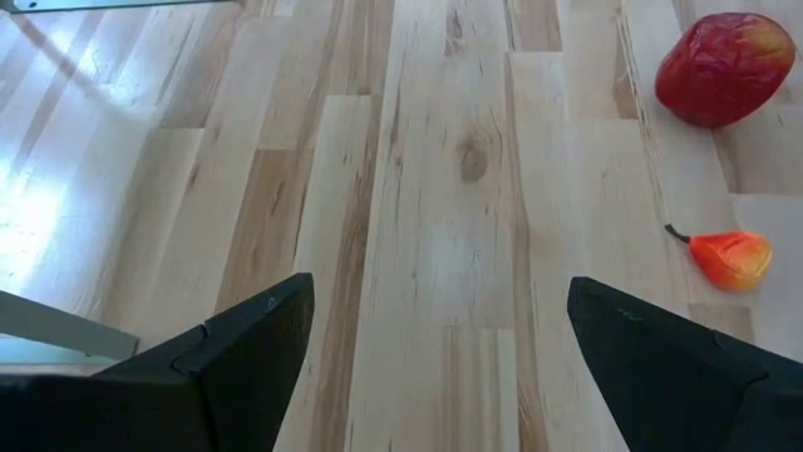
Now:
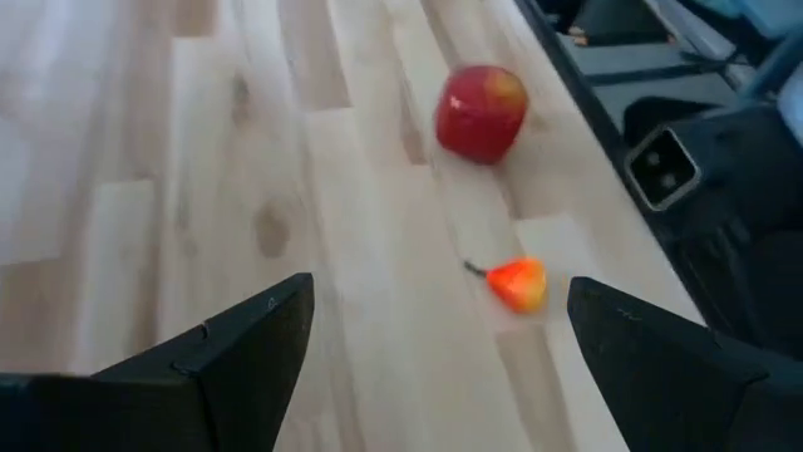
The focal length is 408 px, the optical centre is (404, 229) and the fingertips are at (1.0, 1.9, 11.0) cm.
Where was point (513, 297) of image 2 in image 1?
[719, 270]
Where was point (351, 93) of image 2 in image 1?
[562, 38]
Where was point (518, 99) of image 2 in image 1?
[782, 56]
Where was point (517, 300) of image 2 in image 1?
[725, 274]
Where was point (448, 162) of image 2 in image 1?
[664, 120]
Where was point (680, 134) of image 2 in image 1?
out of view
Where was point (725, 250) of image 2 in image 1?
out of view
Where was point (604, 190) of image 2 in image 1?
out of view
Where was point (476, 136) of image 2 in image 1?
[711, 93]
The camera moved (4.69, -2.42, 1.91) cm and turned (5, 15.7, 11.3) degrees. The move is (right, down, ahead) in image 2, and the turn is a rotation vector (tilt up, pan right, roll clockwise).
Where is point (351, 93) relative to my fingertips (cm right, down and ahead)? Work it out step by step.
In image 1: (562, 38)
Lens distortion: small
Corrected for the turn = (562, 38) rotated by (-5, -15.7, -11.3) degrees = (408, 74)
Parallax in x = 408 - 351 = 57 px
Pixels from centre = 408 - 404 = 4 px
Depth = (focal length · move right - pixels from centre · move ahead) / parallax = (408 · 4.69 - 4 · 1.91) / 57 = (1913.52 - 7.64) / 57 = 1905.88 / 57 = 33.4 cm
Right of the camera = (x - centre x) · depth / focal length = (351 - 404) · 33.4 / 408 = -4.3 cm
Down from the camera = (y - centre y) · depth / focal length = (93 - 229) · 33.4 / 408 = -11.1 cm
Offset = (right, down, depth) - fingertips = (-4.3, -11.1, 33.4) - (1.0, 1.9, 11.0) = (-5.3, -13.0, 22.4) cm
Is that point where the fingertips would close? no
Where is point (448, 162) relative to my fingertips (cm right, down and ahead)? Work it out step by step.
In image 1: (664, 120)
Lens distortion: small
Corrected for the turn = (664, 120) rotated by (-5, -15.7, -11.3) degrees = (506, 135)
Parallax in x = 506 - 448 = 58 px
Pixels from centre = 506 - 404 = 102 px
Depth = (focal length · move right - pixels from centre · move ahead) / parallax = (408 · 4.69 - 102 · 1.91) / 58 = (1913.52 - 194.82) / 58 = 1718.7 / 58 = 29.6 cm
Right of the camera = (x - centre x) · depth / focal length = (448 - 404) · 29.6 / 408 = 3.2 cm
Down from the camera = (y - centre y) · depth / focal length = (162 - 229) · 29.6 / 408 = -4.9 cm
Offset = (right, down, depth) - fingertips = (3.2, -4.9, 29.6) - (1.0, 1.9, 11.0) = (2.2, -6.8, 18.6) cm
Is that point where the fingertips would close? no
